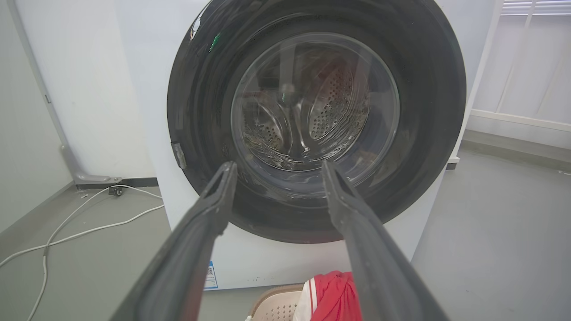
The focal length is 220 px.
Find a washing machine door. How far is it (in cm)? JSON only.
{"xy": [200, 134], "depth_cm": 36.8}
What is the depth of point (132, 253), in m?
0.732
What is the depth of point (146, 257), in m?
0.698
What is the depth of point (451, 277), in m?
0.636
